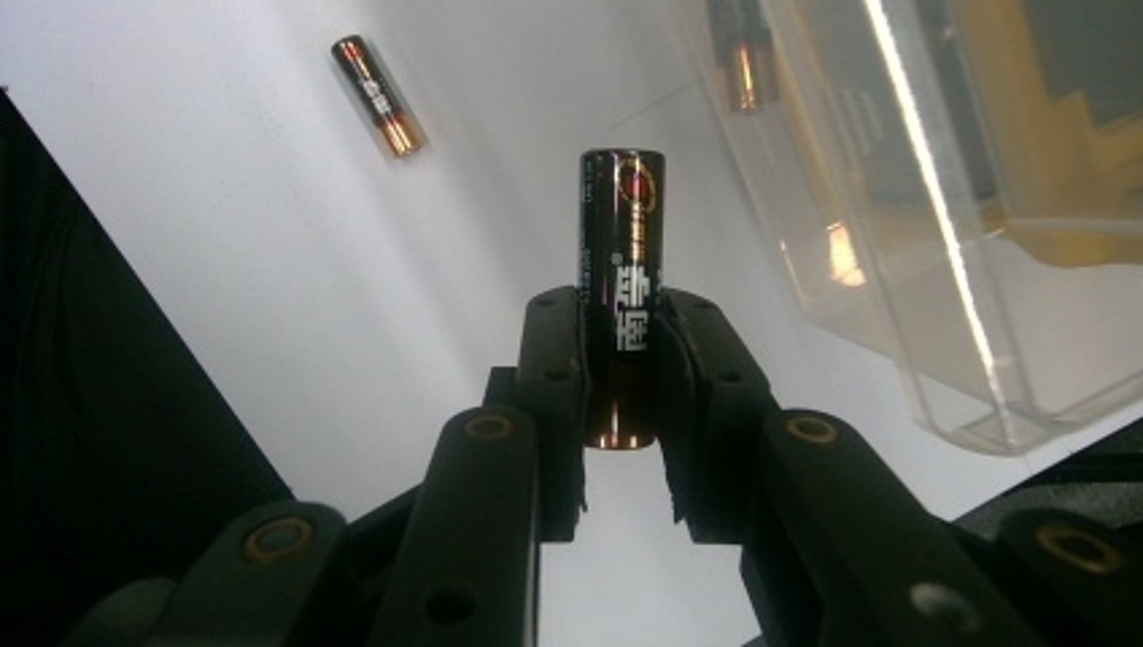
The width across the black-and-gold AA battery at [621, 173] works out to 1.4 cm.
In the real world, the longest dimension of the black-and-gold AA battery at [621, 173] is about 5.4 cm.
